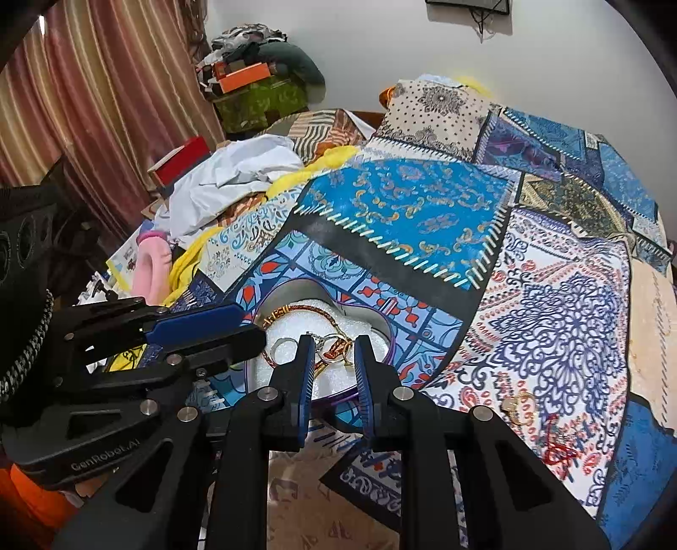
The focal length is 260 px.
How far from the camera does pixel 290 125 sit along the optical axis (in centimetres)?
95.0

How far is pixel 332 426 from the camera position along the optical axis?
15.1cm

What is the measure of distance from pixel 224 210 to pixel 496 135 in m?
0.671

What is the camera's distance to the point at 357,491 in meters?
0.093

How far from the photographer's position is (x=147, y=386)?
0.076m

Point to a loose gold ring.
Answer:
(519, 407)

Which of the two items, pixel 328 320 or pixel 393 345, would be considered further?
pixel 328 320

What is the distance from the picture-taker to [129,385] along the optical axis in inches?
2.82

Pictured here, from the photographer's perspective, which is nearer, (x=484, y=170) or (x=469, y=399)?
(x=469, y=399)

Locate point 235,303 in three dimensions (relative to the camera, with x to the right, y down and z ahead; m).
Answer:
(-0.055, 0.014, 0.145)

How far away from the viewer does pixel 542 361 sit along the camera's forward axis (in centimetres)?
11.5

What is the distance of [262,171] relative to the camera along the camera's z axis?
657mm

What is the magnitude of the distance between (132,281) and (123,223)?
3.268 ft

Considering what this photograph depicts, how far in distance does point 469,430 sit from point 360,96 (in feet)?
5.589

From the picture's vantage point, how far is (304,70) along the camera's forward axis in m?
1.176

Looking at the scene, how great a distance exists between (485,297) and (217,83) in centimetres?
165.5

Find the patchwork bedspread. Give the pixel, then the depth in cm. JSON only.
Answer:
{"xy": [424, 211], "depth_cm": 26.2}

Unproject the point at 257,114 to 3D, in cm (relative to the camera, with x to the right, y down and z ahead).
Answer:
(-40.9, -93.7, 122.6)

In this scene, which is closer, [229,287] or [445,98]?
[229,287]
